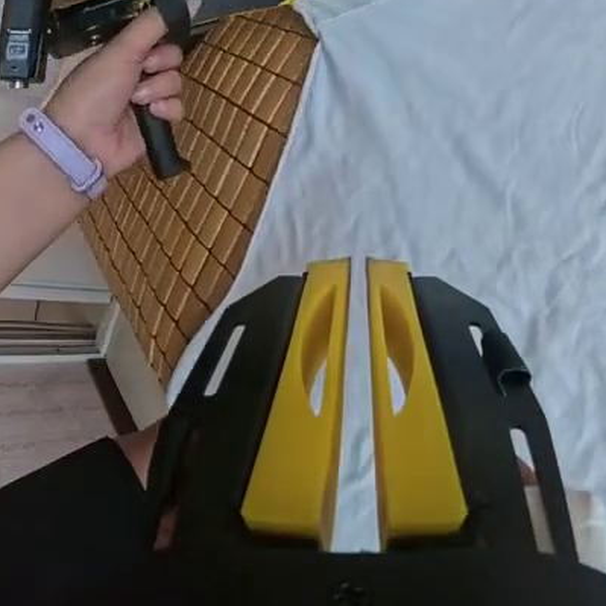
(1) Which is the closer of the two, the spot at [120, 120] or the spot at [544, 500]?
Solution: The spot at [544, 500]
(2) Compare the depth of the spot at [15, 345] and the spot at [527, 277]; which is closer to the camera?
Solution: The spot at [527, 277]
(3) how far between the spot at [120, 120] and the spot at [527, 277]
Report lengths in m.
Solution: 0.234 m
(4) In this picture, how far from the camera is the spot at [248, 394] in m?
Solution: 0.080 m
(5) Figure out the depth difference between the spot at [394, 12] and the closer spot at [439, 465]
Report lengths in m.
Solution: 0.178 m
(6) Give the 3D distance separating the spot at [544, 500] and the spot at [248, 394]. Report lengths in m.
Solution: 0.056 m
